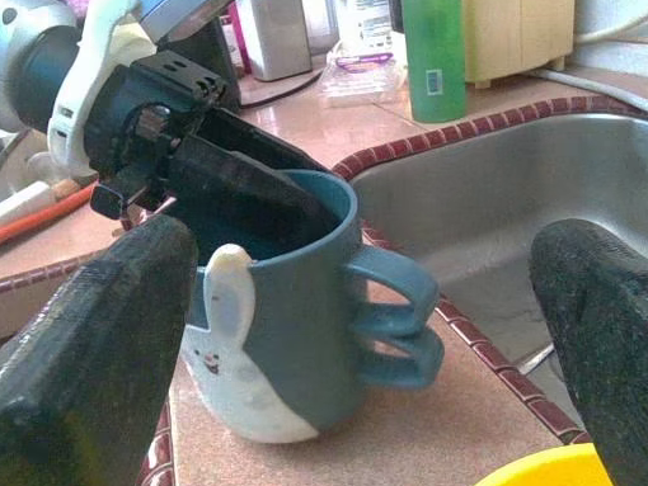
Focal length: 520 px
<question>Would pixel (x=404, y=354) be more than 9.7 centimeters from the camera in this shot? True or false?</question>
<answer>true</answer>
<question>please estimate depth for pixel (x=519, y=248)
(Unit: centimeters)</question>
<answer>57.3</answer>
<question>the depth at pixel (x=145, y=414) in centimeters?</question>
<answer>7.6</answer>
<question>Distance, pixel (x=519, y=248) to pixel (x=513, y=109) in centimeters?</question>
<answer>15.5</answer>
